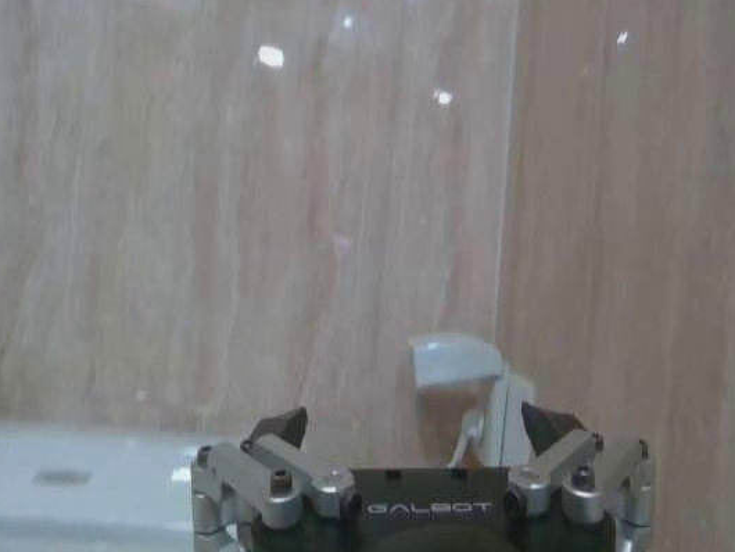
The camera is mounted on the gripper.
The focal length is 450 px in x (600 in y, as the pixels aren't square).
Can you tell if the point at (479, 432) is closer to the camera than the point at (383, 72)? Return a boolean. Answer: True
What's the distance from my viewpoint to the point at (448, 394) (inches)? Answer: 25.1 inches.
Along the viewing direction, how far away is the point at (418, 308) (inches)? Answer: 25.6 inches.
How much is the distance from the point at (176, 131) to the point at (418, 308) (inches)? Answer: 15.5 inches.
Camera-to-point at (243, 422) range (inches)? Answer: 24.9 inches.
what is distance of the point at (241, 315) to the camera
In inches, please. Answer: 25.4 inches.
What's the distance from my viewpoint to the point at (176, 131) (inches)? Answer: 26.1 inches.
